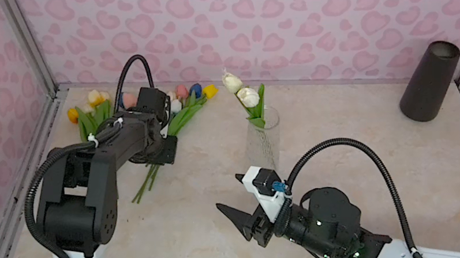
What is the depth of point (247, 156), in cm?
97.8
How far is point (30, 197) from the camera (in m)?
0.505
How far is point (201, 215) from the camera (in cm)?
98.3
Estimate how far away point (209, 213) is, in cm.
98.5
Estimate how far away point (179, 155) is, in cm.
108.3
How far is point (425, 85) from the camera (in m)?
1.099
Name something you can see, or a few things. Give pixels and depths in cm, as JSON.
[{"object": "yellow tulip", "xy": [208, 93], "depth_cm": 117.6}, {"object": "black tapered vase", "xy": [425, 93], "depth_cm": 110.0}]
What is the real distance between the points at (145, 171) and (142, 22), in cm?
38.3
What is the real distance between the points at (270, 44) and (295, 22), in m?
0.090
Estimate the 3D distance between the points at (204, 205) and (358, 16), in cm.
61.2
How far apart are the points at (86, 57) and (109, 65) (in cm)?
6.4
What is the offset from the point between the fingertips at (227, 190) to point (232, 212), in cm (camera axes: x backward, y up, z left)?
5.1, -2.7, -1.0
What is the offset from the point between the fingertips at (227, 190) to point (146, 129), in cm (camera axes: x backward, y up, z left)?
-2.9, 10.6, 14.5
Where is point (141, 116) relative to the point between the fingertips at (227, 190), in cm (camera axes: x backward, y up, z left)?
-3.1, 12.9, 15.5
